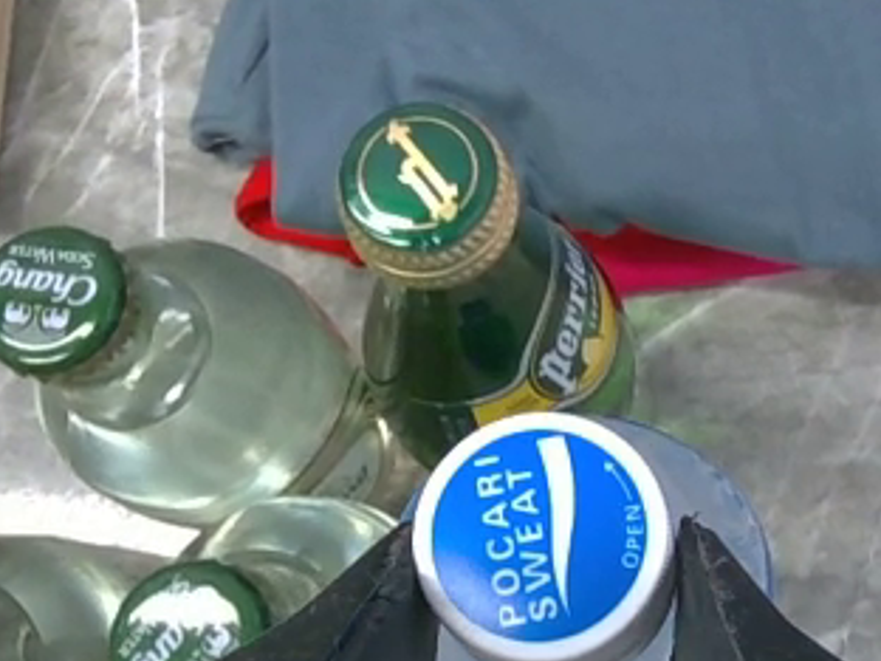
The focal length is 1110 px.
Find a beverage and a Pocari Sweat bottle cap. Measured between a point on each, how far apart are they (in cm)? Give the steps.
Beverage: pixel (204, 394), depth ≈ 22.2 cm
Pocari Sweat bottle cap: pixel (543, 521), depth ≈ 12.8 cm
Gap across the image ≈ 7.4 cm
Depth gap = 22.2 − 12.8 = 9.4 cm
Distance = √(gap across the image² + depth gap²) = √(7.4² + 9.4²) = 12.0 cm
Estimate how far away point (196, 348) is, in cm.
21.8
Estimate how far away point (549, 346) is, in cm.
22.8
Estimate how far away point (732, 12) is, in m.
0.32
